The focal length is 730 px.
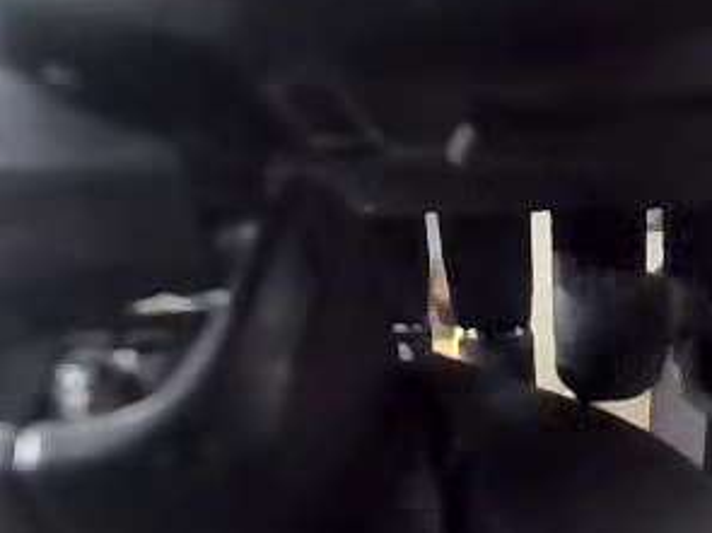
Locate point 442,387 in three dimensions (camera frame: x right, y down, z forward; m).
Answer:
(0.010, 0.014, 0.082)

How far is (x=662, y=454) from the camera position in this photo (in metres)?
0.071

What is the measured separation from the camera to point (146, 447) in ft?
0.163

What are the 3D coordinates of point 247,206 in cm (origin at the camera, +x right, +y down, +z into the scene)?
(-0.8, -0.4, 5.8)

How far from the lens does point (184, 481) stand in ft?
0.165

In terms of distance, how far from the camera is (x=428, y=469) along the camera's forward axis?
0.070 m

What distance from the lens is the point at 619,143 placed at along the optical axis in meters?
0.061

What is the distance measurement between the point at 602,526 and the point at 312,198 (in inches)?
1.51

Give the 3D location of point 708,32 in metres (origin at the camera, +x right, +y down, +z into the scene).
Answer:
(0.025, -0.017, 0.052)

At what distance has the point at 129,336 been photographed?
55 millimetres

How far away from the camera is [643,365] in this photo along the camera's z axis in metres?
0.107

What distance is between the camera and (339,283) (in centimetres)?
6.1

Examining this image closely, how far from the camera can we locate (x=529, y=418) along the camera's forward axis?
0.253ft

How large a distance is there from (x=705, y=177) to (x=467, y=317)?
0.069 metres

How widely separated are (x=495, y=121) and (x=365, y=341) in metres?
0.021
